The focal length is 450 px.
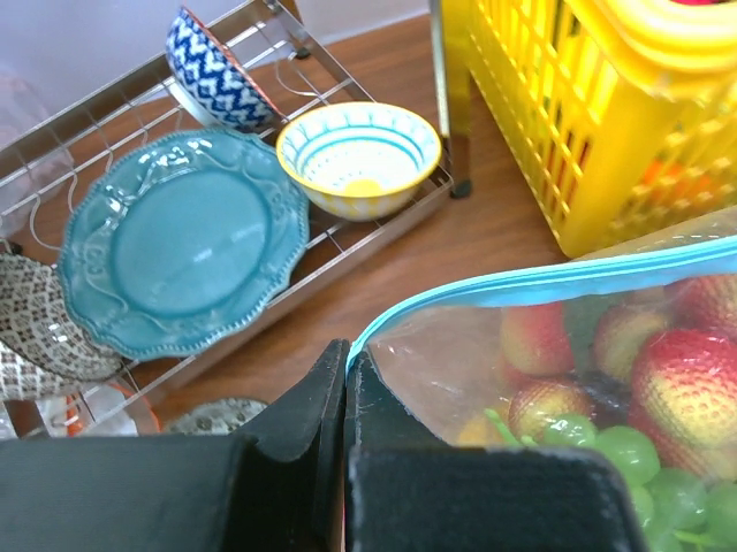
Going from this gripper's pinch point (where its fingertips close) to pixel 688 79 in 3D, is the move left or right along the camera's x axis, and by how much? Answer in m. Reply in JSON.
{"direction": "right", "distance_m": 0.107}

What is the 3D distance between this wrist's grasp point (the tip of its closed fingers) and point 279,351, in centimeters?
24.0

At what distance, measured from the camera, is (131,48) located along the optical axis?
474 mm

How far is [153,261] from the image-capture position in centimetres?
36.5

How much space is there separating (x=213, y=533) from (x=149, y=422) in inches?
15.31

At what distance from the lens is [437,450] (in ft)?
0.116

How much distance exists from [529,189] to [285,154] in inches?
8.19

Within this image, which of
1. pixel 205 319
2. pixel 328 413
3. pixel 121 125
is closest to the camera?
pixel 328 413

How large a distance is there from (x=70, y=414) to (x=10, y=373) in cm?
7.9

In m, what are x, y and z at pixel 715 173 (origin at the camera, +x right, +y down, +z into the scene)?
(0.192, -0.060, 0.251)

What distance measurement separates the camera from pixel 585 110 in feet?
0.705

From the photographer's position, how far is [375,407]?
0.310 ft

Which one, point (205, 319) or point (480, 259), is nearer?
point (205, 319)

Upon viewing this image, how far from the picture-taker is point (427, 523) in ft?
0.102

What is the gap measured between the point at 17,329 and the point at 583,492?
0.360 meters

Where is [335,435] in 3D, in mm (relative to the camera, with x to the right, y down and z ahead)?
(-8, 30, 85)

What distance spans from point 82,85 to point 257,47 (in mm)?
210

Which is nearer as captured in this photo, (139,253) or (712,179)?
(712,179)

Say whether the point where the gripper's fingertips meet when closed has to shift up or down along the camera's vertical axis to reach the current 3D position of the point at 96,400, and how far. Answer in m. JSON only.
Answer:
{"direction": "down", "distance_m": 0.068}

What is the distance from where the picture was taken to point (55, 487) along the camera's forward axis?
0.032 metres

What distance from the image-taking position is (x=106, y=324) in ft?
1.085

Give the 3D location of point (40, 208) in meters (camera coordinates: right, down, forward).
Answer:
(-0.329, -0.070, 0.436)

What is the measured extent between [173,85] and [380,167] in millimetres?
188

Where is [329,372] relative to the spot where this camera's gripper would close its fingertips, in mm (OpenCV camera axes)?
(-4, 0, -31)

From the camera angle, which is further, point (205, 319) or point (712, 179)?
point (205, 319)

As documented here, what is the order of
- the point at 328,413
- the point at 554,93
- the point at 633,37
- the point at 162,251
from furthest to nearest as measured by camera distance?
1. the point at 162,251
2. the point at 554,93
3. the point at 633,37
4. the point at 328,413

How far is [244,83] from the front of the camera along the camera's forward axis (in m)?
0.350
